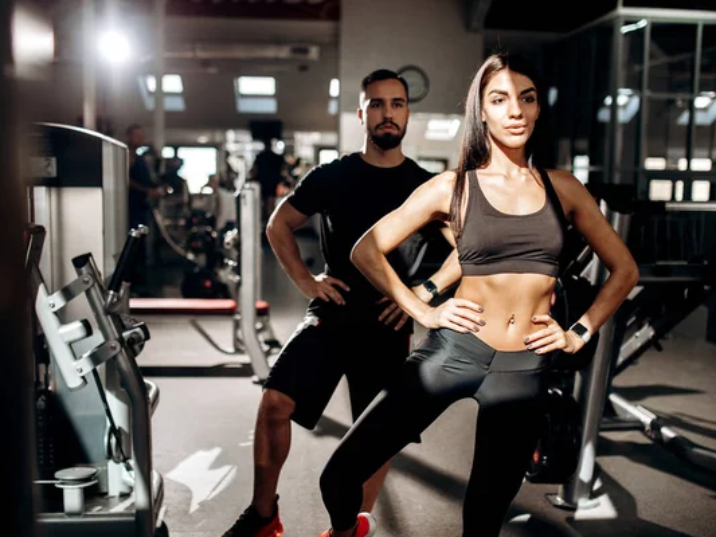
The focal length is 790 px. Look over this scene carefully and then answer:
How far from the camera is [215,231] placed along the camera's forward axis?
23.9 feet

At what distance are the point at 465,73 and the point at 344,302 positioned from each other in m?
9.93

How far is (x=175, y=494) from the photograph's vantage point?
2999mm

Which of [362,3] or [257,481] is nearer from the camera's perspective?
[257,481]

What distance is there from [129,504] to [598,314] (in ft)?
5.30

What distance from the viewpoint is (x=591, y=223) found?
1.94 m

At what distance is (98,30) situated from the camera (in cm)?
961

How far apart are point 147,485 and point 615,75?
9311 mm

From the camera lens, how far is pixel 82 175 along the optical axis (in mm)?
2646

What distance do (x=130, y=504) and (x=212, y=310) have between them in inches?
97.0

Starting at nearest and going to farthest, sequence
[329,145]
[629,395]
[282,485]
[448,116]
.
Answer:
[282,485] → [629,395] → [448,116] → [329,145]

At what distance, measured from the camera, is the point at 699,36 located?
10003 mm

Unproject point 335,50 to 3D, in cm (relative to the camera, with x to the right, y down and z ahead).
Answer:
(-43, -412, 1482)

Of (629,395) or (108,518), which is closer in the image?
(108,518)

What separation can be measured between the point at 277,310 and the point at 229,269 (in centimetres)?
135

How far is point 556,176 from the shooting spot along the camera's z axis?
6.34 feet

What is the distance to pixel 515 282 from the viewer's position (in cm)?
182

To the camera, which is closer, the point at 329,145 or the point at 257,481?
the point at 257,481

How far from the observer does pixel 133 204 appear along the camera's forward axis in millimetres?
7846

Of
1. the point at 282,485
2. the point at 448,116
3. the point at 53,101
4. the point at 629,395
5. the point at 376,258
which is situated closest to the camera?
the point at 376,258

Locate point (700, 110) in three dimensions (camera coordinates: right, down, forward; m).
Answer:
(7.12, -3.28, 16.34)

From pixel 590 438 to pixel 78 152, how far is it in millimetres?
2118

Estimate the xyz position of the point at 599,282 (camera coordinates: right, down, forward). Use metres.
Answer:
(0.89, 0.05, 2.89)
